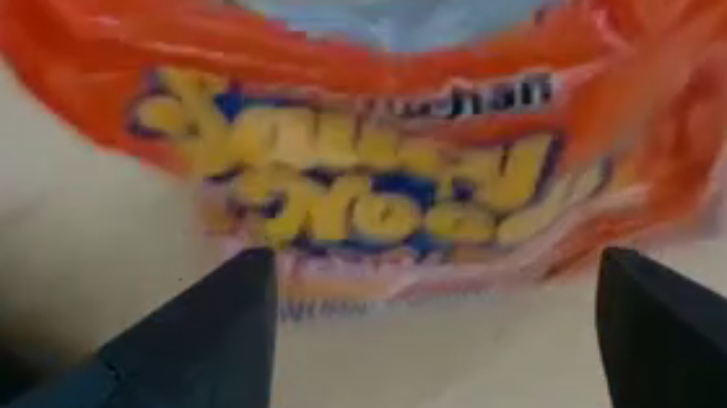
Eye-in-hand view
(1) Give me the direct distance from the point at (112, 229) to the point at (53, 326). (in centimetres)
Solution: About 3.5 centimetres.
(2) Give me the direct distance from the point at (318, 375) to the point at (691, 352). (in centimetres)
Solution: About 17.3 centimetres.
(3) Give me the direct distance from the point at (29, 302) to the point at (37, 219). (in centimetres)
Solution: About 2.6 centimetres.
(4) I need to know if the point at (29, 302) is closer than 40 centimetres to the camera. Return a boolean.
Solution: True
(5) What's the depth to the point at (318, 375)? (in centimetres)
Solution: About 24.5 centimetres.
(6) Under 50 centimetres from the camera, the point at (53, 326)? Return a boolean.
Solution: True
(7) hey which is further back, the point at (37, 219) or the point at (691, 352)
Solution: The point at (37, 219).
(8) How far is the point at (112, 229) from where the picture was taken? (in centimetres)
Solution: About 22.6 centimetres.
